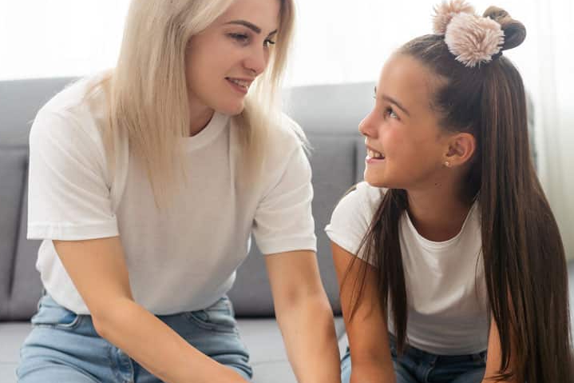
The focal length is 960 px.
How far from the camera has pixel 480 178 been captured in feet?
4.76

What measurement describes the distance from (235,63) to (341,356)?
0.57 metres

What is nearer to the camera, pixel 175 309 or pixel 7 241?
pixel 175 309

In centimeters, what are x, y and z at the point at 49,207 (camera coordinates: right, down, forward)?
(-34, 2, 138)

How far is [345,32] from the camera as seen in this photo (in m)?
2.41

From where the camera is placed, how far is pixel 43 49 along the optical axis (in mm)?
2597

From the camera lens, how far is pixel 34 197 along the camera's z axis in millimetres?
1401

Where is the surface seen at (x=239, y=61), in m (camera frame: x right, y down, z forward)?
(-0.07, -0.19, 1.41)

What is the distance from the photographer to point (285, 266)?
1.52 metres

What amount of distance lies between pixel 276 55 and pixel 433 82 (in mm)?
274

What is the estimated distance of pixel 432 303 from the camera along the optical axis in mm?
1487

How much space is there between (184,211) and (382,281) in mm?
324

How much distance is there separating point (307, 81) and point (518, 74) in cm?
110

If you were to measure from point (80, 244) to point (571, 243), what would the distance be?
1.38m

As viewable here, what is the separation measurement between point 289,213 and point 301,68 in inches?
38.5

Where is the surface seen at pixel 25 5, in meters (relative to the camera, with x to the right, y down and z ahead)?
(-0.69, -0.49, 2.59)

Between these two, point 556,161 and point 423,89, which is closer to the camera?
point 423,89

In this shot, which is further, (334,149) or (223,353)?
(334,149)

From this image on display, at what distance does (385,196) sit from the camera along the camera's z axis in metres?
1.50

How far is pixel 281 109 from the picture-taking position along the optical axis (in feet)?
5.24

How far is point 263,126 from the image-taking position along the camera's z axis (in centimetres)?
152
